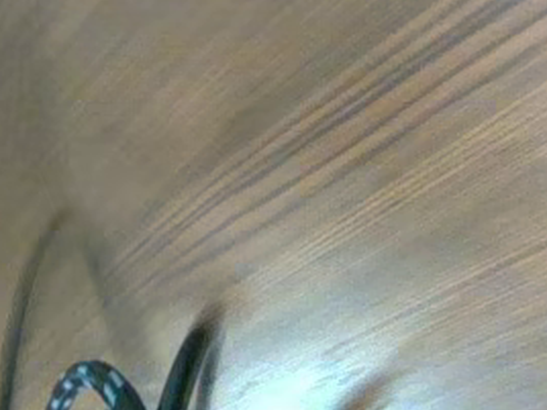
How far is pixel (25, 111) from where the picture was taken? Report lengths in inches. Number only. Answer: 14.0
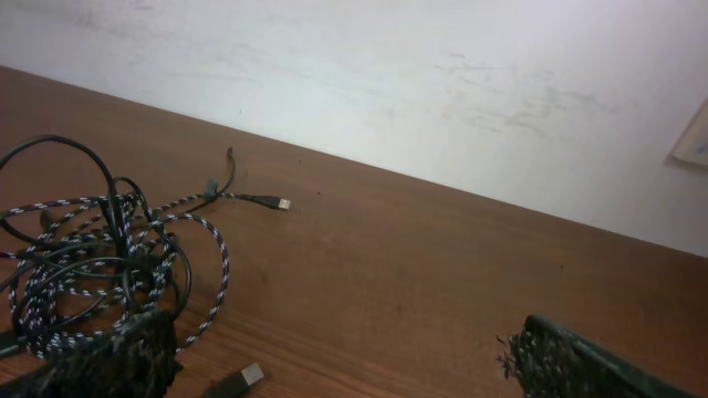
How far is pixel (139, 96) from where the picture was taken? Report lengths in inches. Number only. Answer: 27.2
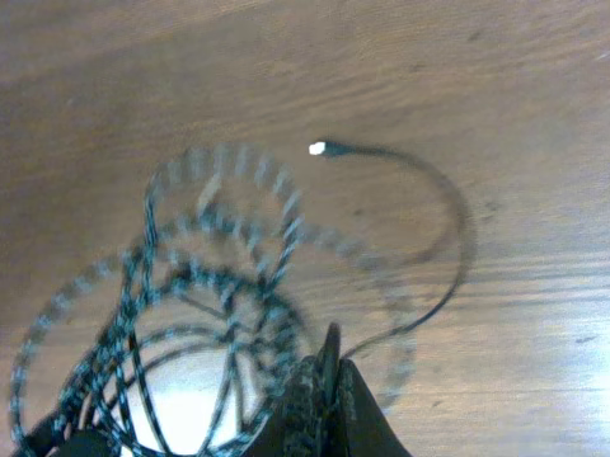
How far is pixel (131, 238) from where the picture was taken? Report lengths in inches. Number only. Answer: 15.9
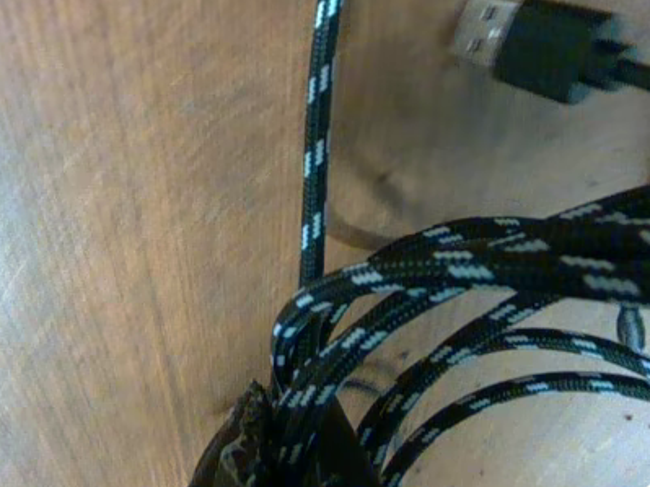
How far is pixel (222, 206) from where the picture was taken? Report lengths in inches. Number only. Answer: 4.5
